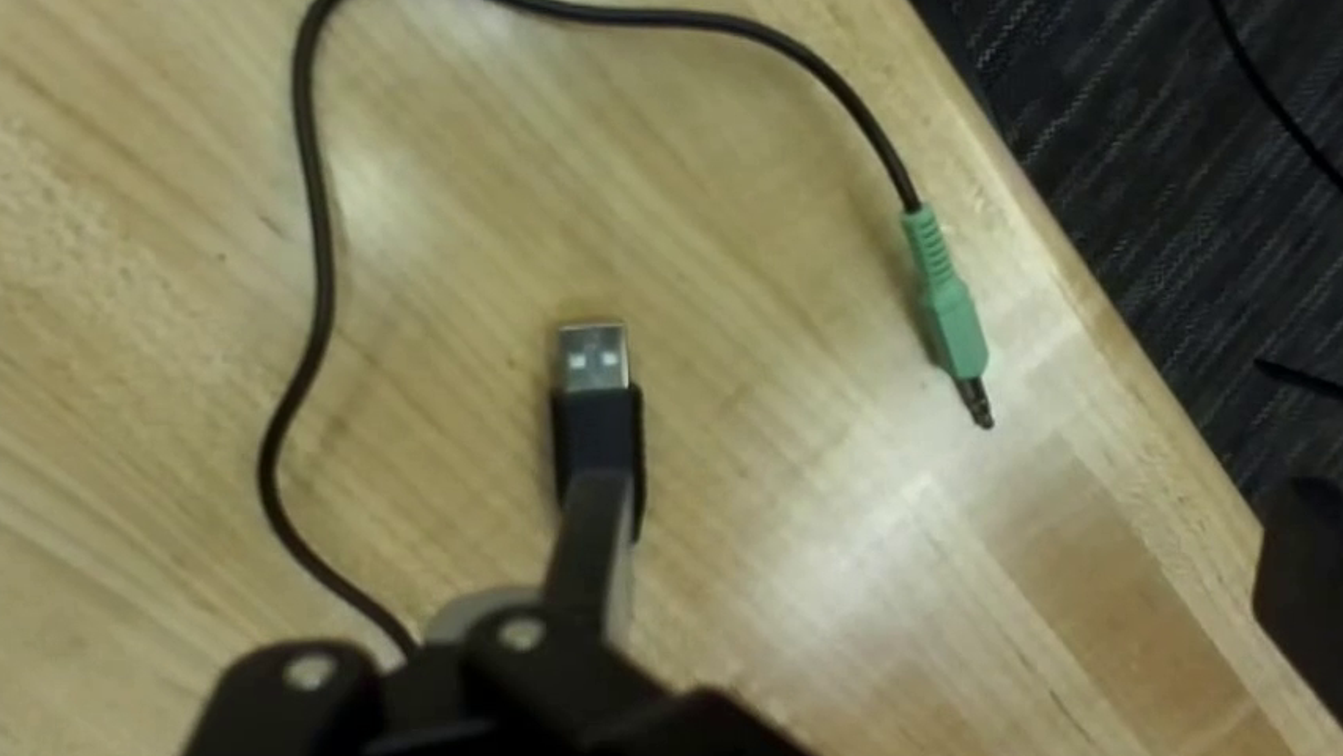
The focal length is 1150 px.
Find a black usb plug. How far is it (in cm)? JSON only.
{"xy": [599, 402], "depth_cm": 20.6}
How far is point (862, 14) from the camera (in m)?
0.211
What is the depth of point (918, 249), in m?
0.211
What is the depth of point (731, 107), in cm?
20.9
